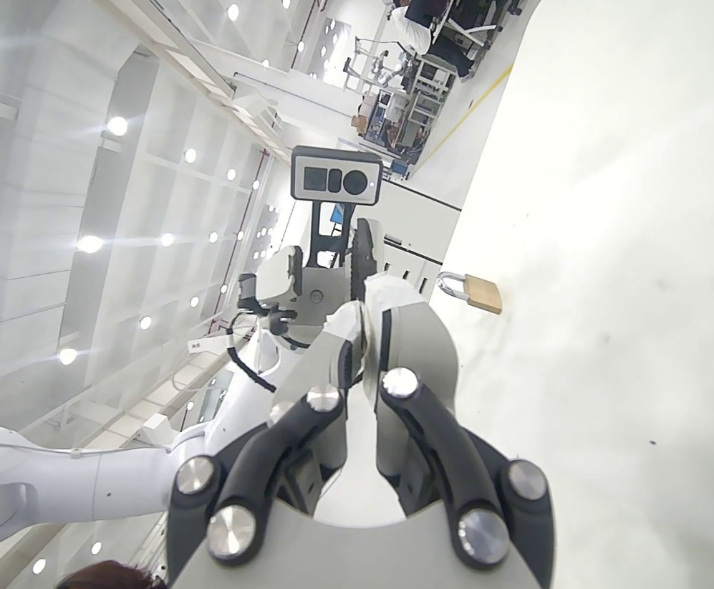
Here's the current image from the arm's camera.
- direct distance the spot at pixel column 84, row 347–the lock at column 479, row 291: 4.99 m
- distance from camera to the lock at column 479, row 291: 0.33 m
- the spot at pixel column 198, row 122 distance from viewpoint: 4.53 m
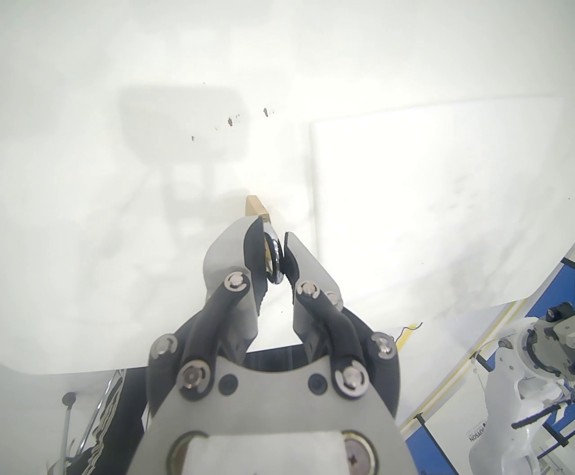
- direct distance the spot at pixel column 373, row 381–the spot at pixel column 293, row 92: 0.15 m
- distance from camera to the spot at pixel column 347, row 119: 0.15 m
- the lock at column 255, row 209 distance from viewpoint: 0.14 m
